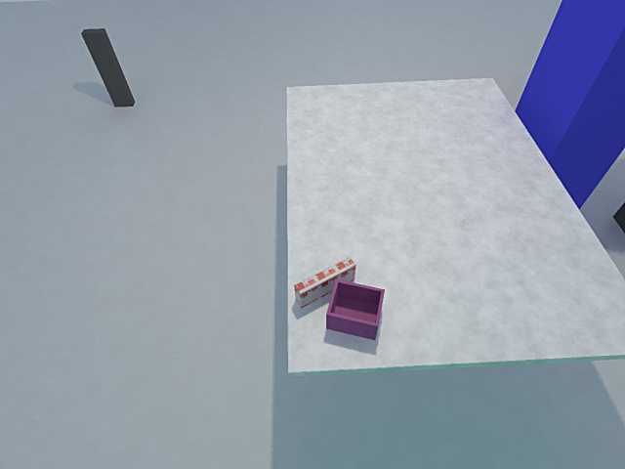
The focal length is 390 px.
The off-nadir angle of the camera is 40°.
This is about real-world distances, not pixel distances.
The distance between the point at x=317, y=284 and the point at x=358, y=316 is 16 cm.
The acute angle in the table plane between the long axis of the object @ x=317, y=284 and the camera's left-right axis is 31°.
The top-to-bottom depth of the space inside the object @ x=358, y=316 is 8 cm.
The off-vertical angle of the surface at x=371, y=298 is 1°.
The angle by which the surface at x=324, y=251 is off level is 0°.
